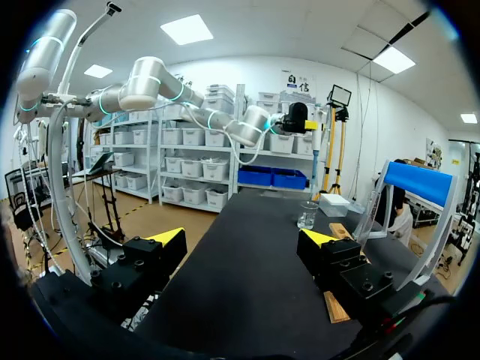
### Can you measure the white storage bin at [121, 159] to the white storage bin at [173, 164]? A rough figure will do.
128 cm

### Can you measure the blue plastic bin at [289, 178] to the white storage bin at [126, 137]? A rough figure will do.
290 cm

